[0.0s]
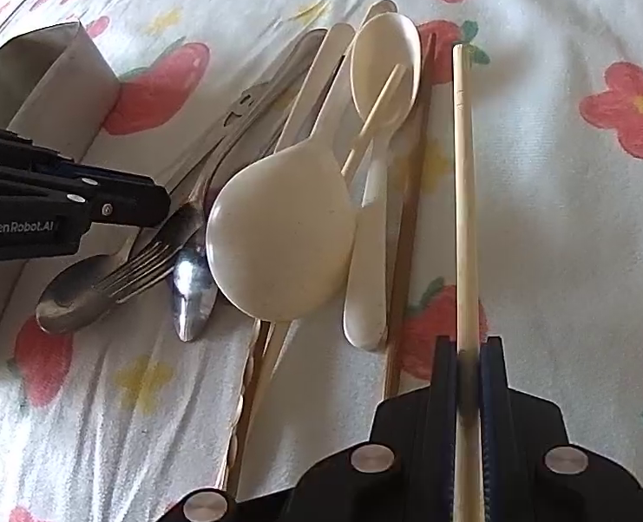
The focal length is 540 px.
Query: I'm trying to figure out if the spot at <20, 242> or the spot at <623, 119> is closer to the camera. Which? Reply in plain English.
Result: The spot at <20, 242> is nearer the lens.
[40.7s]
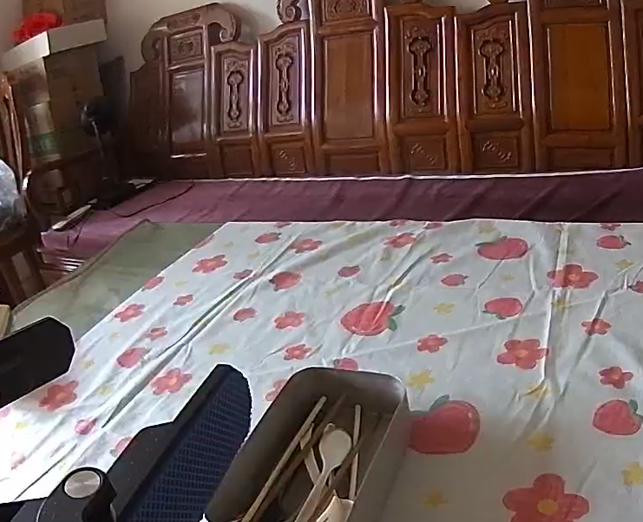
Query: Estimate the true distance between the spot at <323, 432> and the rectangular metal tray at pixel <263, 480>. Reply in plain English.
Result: ~7.5 cm
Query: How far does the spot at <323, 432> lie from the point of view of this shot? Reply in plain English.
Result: About 49.2 cm.
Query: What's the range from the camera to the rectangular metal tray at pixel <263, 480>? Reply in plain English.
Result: Looks like 46.8 cm.
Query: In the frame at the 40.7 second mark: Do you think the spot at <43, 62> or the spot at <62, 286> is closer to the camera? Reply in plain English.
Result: The spot at <62, 286>.
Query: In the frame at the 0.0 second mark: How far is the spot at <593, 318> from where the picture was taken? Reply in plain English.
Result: It's roughly 15.4 cm from the lens.
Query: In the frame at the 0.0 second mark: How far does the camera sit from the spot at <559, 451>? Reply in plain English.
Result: I'd say 7.7 cm.
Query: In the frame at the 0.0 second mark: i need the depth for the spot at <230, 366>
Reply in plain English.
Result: Maybe 19.3 cm.
